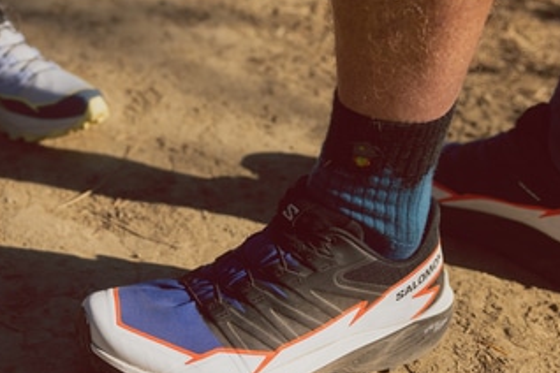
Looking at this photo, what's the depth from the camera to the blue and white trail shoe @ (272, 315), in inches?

47.0 inches.

